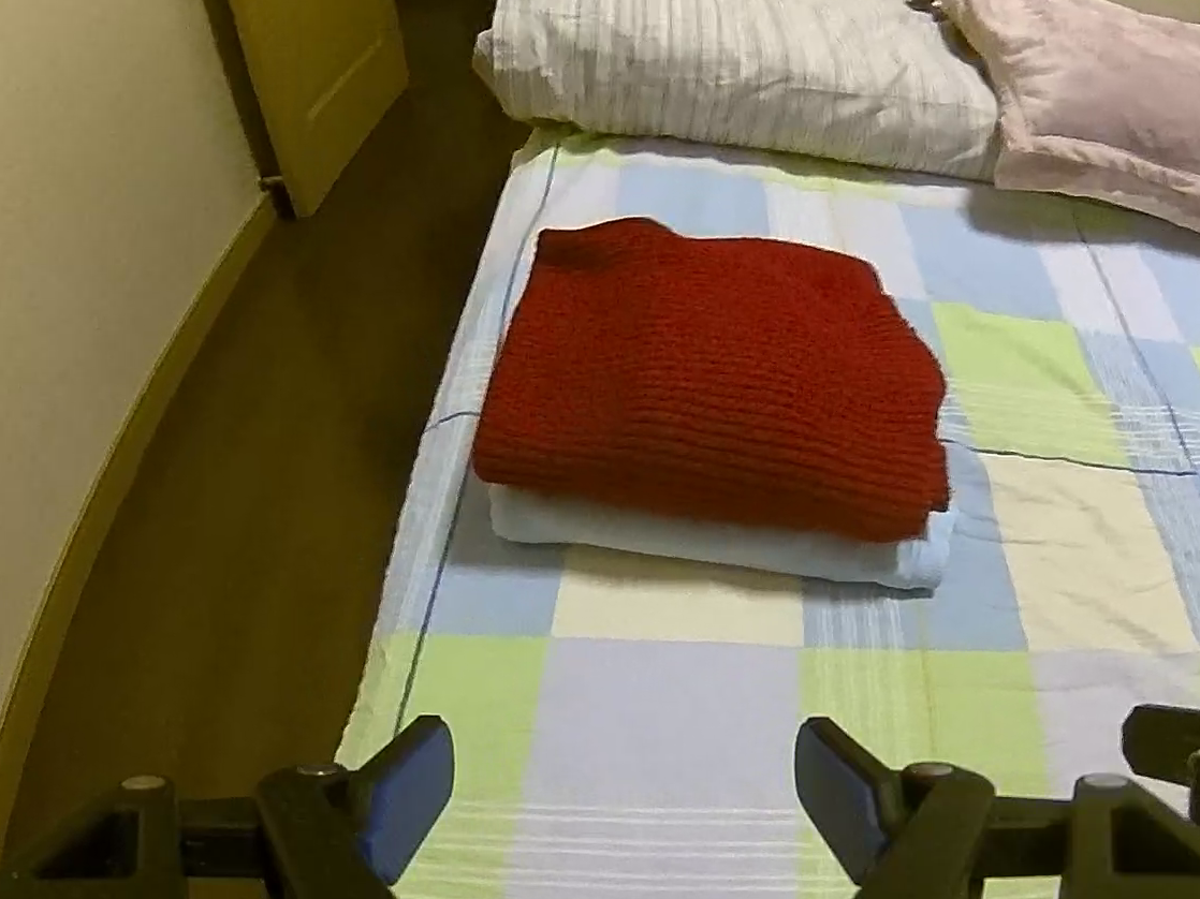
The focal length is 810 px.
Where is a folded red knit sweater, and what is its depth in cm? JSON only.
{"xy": [717, 391], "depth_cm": 43.4}
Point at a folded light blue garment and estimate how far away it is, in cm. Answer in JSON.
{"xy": [749, 551], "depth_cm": 44.7}
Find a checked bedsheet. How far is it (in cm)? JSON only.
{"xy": [1125, 551], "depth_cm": 46.2}
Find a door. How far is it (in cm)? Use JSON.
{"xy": [298, 15], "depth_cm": 151.7}
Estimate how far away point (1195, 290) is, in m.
0.655
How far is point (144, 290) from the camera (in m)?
1.291
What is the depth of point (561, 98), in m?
0.739
